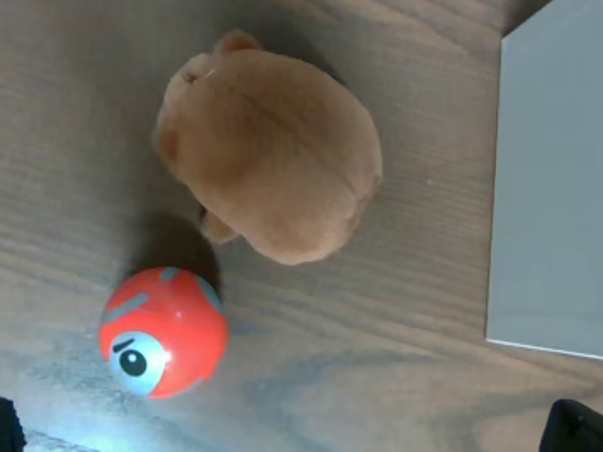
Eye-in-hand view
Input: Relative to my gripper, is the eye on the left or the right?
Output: Left
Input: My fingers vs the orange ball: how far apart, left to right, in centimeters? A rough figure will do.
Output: Left: 4cm
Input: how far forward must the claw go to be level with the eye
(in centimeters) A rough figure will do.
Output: Approximately 11cm
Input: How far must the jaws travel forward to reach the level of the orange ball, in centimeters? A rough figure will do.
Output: Approximately 12cm
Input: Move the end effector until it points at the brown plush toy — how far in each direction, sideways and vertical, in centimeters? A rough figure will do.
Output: Left: 0cm, up: 1cm
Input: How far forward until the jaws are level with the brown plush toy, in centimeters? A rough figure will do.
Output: Approximately 15cm
